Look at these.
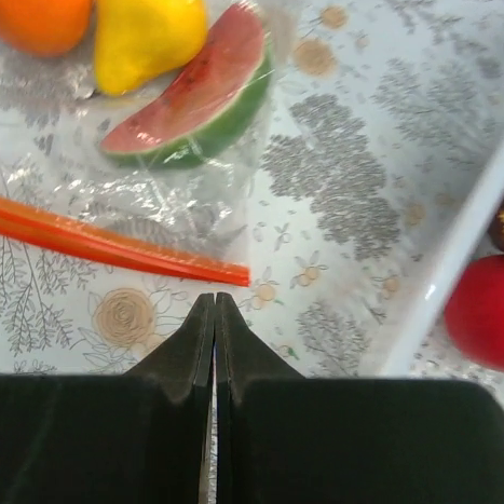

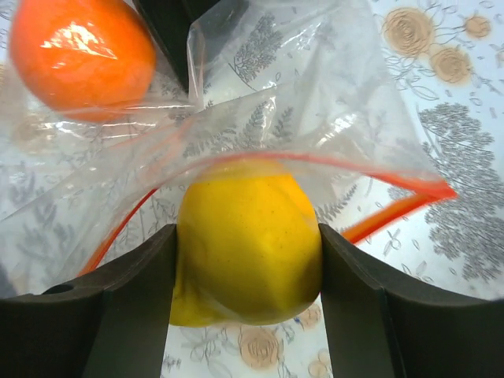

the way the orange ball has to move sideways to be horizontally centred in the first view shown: right.
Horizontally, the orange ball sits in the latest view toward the left.
